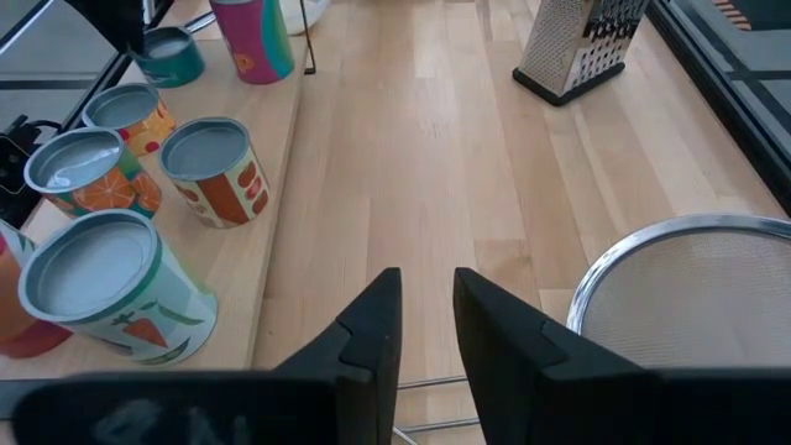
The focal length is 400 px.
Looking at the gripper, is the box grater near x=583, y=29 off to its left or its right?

Right

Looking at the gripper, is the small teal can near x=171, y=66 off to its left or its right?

Left

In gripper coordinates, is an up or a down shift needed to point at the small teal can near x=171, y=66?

Up

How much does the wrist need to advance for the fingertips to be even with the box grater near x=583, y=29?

13.2 inches

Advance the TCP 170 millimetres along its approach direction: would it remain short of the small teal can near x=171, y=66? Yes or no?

Yes

